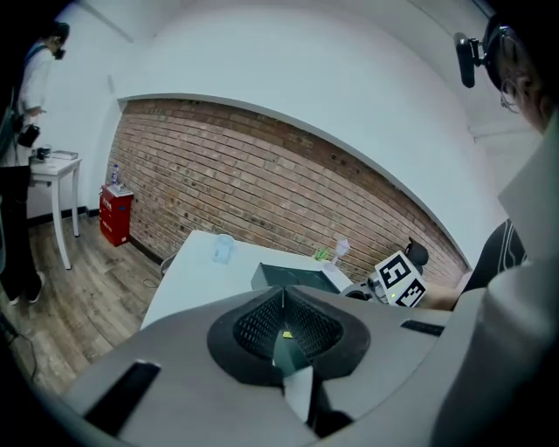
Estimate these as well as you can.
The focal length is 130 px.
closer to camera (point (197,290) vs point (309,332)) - Point (309,332)
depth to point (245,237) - 87.8 cm
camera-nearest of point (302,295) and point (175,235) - Point (302,295)
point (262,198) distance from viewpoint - 82.2 cm
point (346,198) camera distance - 81.0 cm
